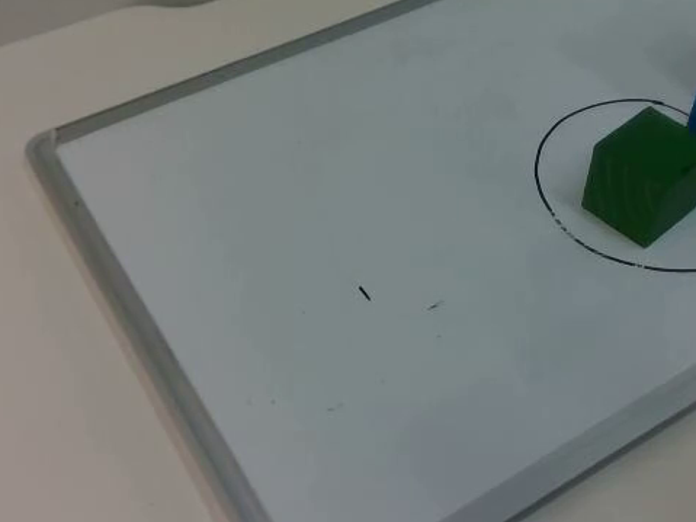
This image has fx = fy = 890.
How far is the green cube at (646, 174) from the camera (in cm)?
48.8
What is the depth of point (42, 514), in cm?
41.6
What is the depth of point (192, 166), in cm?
56.9
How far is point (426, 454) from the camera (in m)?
0.431
